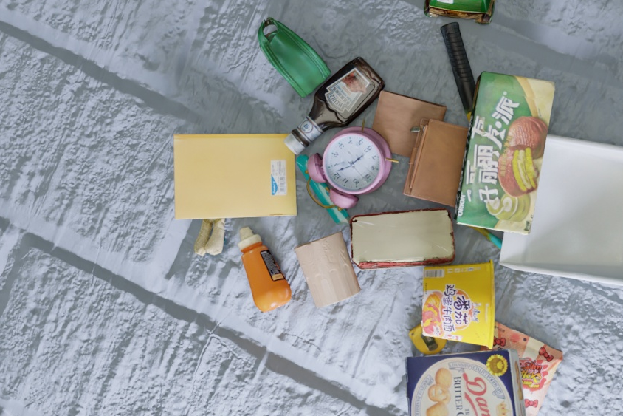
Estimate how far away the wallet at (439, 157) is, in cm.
109.7
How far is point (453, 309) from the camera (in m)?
1.014
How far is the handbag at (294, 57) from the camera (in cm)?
112.7
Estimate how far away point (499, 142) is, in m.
1.016
